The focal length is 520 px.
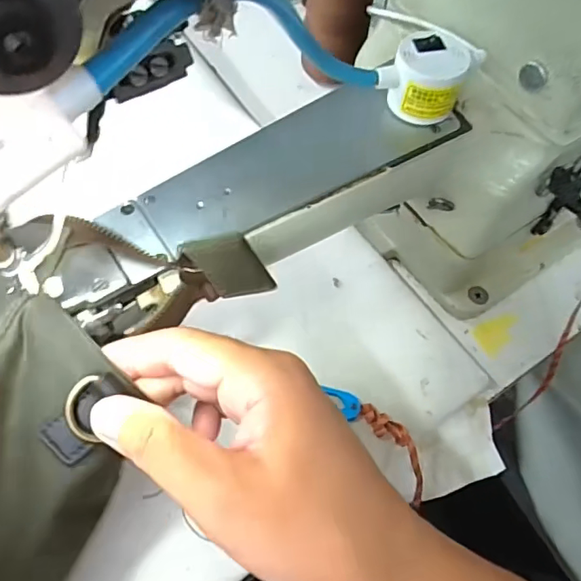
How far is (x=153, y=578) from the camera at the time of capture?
0.291 metres

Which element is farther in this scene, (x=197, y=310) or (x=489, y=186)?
(x=197, y=310)

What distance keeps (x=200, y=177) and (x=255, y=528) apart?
160 mm

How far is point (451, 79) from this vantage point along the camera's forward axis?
0.252 m

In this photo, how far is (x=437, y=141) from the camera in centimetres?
26.8

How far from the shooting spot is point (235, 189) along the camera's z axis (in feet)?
0.824

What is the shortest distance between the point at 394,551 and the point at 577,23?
238 mm

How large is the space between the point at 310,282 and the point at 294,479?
0.716 feet

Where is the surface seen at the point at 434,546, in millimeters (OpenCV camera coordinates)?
(54, 96, 194)

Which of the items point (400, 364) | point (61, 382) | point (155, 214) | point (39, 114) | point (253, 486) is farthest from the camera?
point (400, 364)

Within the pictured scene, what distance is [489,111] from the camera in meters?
0.283

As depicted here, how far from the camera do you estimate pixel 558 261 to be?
0.413 metres

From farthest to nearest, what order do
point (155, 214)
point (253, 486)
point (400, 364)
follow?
point (400, 364)
point (155, 214)
point (253, 486)

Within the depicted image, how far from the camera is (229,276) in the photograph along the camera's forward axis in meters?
0.222

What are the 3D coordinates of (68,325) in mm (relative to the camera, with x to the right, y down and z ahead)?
(-93, 15, 217)

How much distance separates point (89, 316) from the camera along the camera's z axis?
0.752 ft

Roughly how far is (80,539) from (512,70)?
0.312 metres

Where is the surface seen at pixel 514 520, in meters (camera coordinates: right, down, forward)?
(0.206, 0.211, 0.478)

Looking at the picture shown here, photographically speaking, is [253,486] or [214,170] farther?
[214,170]

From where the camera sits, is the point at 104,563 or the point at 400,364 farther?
the point at 400,364

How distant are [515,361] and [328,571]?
259 mm

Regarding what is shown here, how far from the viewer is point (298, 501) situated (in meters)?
0.174

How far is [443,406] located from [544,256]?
156 millimetres
